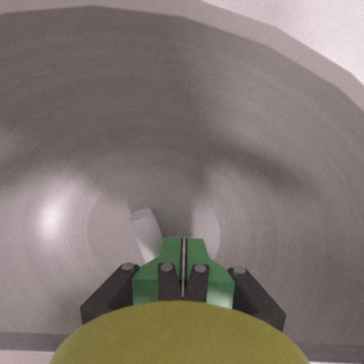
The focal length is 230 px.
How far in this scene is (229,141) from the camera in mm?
92

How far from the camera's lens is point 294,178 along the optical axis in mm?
88

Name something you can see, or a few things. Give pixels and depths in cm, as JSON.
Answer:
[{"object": "bowl", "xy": [178, 150], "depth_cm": 10.7}, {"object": "plug", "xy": [146, 233], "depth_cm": 11.3}]

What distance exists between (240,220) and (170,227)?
3.8 centimetres

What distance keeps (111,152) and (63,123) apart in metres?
0.03

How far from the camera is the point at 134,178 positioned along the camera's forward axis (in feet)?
0.39

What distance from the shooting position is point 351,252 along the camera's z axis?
8.4cm

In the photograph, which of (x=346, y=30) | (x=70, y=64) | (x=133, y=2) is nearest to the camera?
(x=133, y=2)

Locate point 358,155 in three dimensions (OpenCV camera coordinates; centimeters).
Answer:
(4.4, -0.7, 5.8)

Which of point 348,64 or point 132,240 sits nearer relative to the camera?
point 348,64

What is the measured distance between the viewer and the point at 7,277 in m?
0.11

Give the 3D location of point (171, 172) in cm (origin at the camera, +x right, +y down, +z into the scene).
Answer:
(-0.5, -0.5, 11.5)

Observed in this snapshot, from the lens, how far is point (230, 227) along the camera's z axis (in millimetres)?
124

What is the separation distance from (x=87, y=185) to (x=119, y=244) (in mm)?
39

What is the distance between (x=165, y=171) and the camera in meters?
0.12

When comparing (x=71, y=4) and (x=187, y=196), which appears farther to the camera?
(x=187, y=196)

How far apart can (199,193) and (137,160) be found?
0.04m

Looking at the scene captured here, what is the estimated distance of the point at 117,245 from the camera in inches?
5.19
